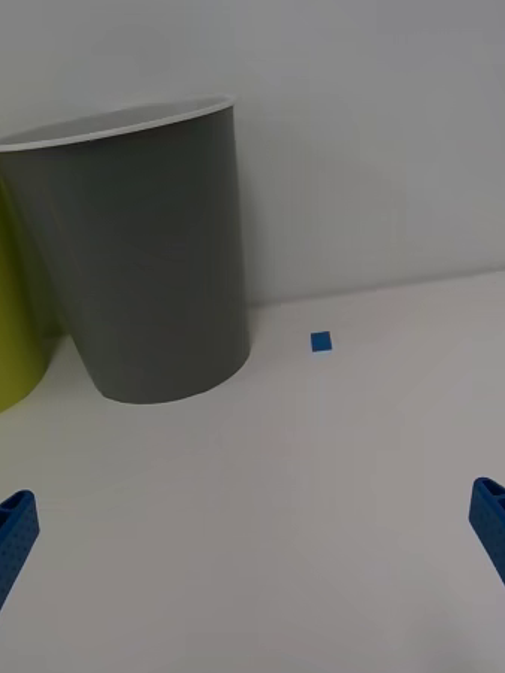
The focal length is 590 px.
the spot at pixel x=189, y=633 z distance from camera (centimetres) = 30.4
viewer distance to the spot at pixel x=307, y=332 (centimetres) = 59.2
measured distance the spot at pixel x=307, y=332 to the spot at pixel x=465, y=517 (centimetres) = 27.8
the spot at pixel x=48, y=442 distance from lens (centimetres) = 48.2
distance camera to the spot at pixel x=332, y=238 (centimetres) = 63.4
proximity winner the spot at pixel x=465, y=517 vs the spot at pixel x=466, y=257 = spot at pixel x=465, y=517
lens-to-spot at pixel x=259, y=572 distance (centimetres) = 33.3
